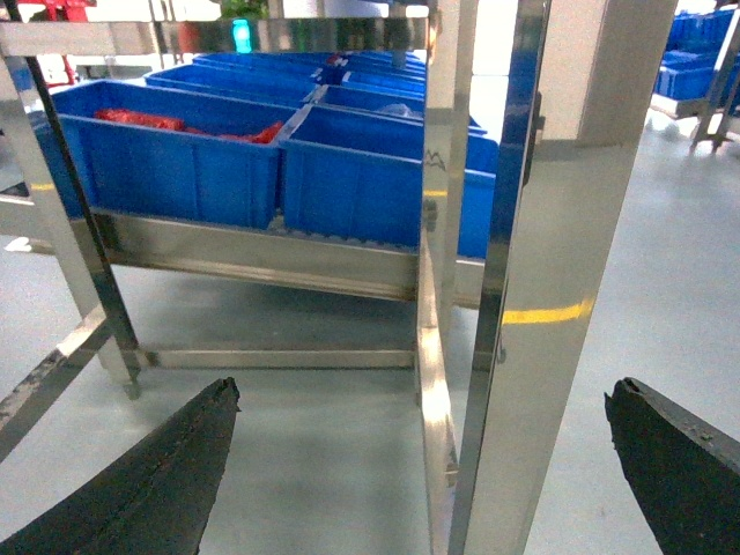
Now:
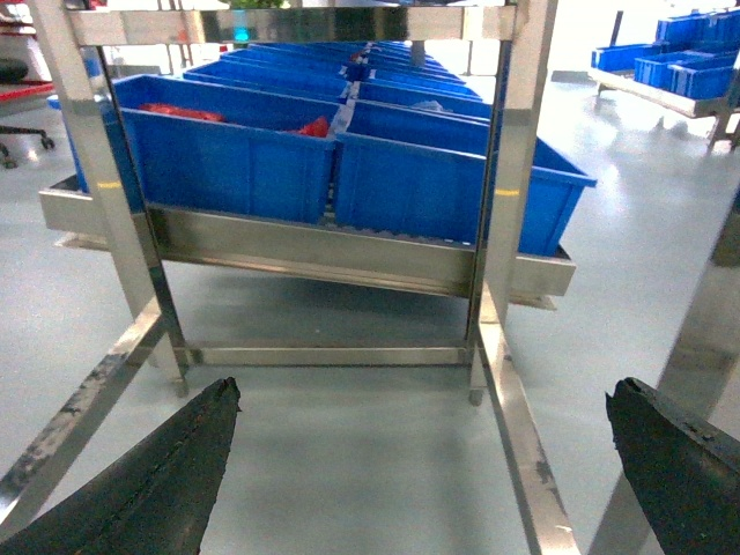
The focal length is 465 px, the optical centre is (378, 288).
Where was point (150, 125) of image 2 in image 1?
[96, 132]
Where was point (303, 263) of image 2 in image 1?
[251, 267]
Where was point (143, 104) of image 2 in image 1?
[100, 110]
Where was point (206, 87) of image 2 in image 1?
[162, 92]
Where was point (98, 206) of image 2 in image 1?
[38, 211]
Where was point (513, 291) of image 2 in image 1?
[460, 295]
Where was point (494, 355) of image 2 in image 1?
[433, 359]
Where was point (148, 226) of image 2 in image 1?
[92, 231]
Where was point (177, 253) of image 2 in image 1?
[127, 258]
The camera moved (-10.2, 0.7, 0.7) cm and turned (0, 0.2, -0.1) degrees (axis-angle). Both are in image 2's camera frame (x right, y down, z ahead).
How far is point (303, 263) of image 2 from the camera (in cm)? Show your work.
Match in image 1: (251, 267)
Lens distortion: small
Without the rotation = (251, 267) rotated by (0, -0.2, 0.1) degrees = (249, 267)
Parallax in x = 249 - 303 = -54 px
Pixels from centre = 249 - 378 = -129 px
Depth = (focal length · move right - pixels from centre · move ahead) / parallax = (465 · (-10.2) - (-129) · 0.7) / (-54) = (-4743 - (-90.3)) / (-54) = -4652.7 / (-54) = 86.2 cm
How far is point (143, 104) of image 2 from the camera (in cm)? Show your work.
Match in image 1: (100, 110)
Lens distortion: small
Without the rotation = (100, 110) rotated by (0, -0.2, 0.1) degrees = (98, 109)
Parallax in x = 98 - 143 = -45 px
Pixels from centre = 98 - 378 = -280 px
Depth = (focal length · move right - pixels from centre · move ahead) / parallax = (465 · (-10.2) - (-280) · 0.7) / (-45) = (-4743 - (-196)) / (-45) = -4547 / (-45) = 101.0 cm
